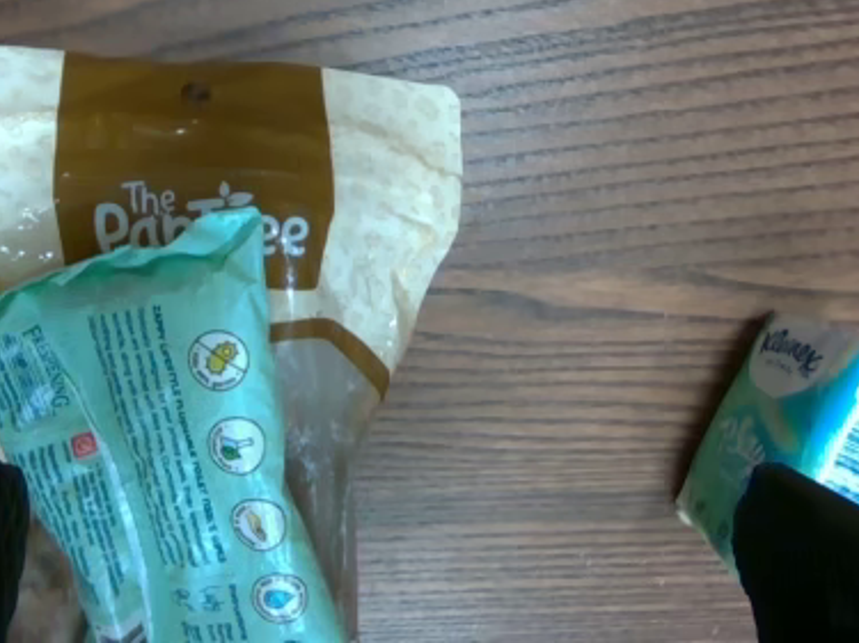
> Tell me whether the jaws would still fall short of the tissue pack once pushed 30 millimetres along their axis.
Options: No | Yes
Yes
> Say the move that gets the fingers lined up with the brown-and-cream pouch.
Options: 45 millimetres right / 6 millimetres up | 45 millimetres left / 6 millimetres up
45 millimetres left / 6 millimetres up
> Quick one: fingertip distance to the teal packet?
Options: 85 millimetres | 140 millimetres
85 millimetres
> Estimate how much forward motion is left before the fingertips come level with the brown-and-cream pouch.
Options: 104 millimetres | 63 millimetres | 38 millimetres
104 millimetres
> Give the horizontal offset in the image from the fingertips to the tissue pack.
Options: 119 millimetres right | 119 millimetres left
119 millimetres right
